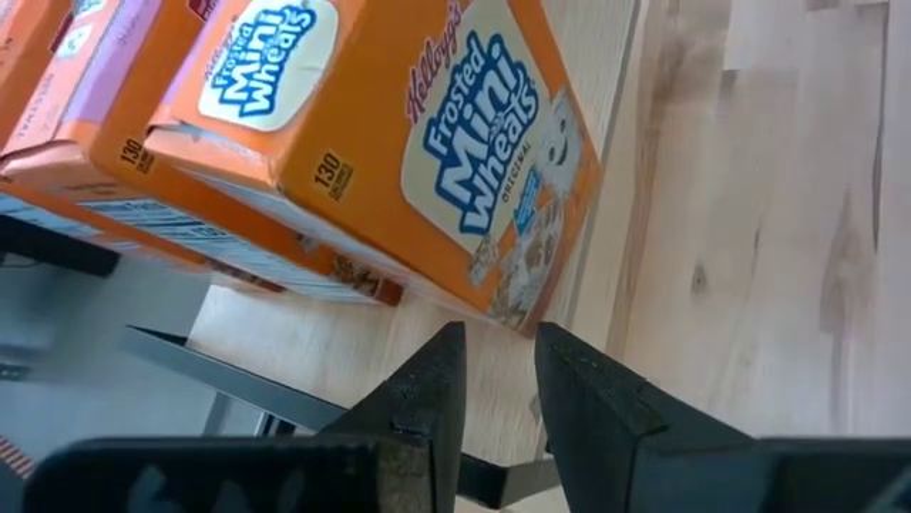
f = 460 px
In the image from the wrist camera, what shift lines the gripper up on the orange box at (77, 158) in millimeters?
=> 90 millimeters to the left, 43 millimeters up
